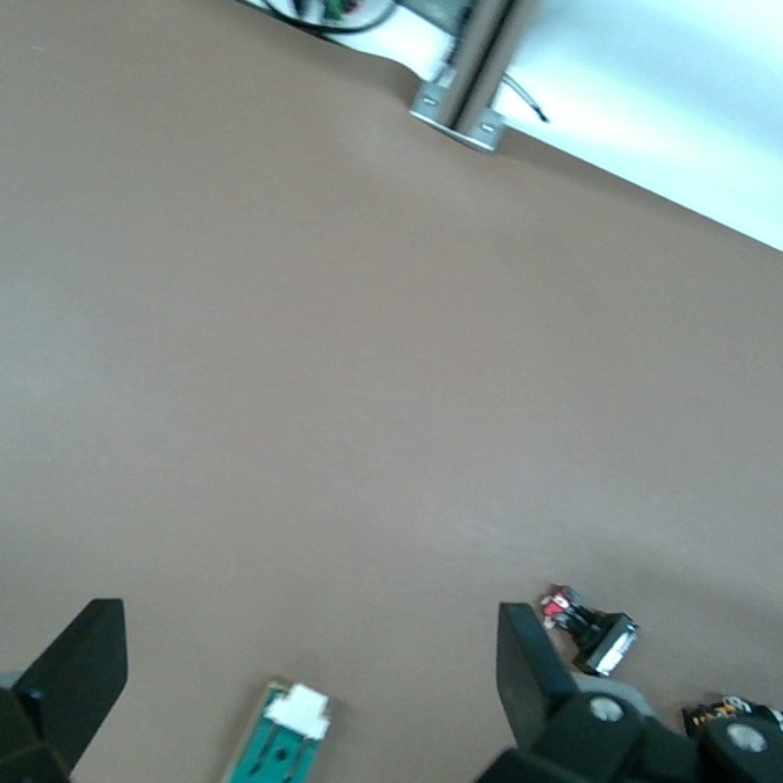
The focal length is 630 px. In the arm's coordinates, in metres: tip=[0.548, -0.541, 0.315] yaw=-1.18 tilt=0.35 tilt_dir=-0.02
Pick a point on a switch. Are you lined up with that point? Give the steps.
Switch: pixel (281, 747)
Going straight down, the gripper lands at: (278, 581)
Error right in the picture: about 0.000 m
Error up in the picture: about -0.104 m
Picture right, in the arm's axes = (cos(yaw), sin(yaw)) = (cos(-1.18), sin(-1.18)) = (0.381, -0.925)
Picture up, in the arm's axes = (-sin(yaw), cos(yaw)) = (0.925, 0.381)
Move = error right * picture right + error up * picture up = 0.000 * (0.381, -0.925) + (-0.104) * (0.925, 0.381) = (-0.096, -0.040) m
New position = tip + move = (0.548, -0.541) + (-0.096, -0.040) = (0.452, -0.581) m
Length of the move = sqrt((-0.096)^2 + (-0.040)^2) = 0.104 m
Lined up (within 0.02 m)? 0.104 >= 0.02, so no
